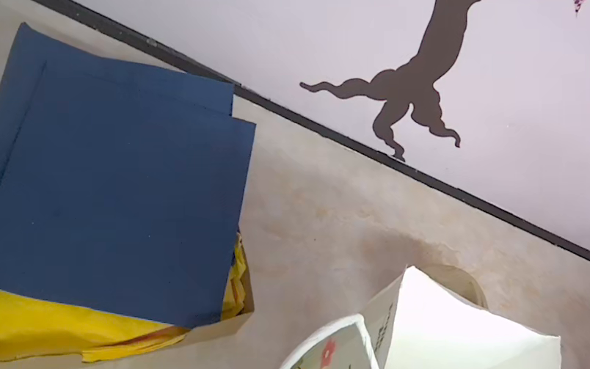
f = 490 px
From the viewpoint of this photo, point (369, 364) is 27.1 cm away.
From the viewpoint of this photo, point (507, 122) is 68.9 cm away.
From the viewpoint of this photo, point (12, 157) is 42.7 cm away.
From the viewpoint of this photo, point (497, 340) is 30.6 cm away.
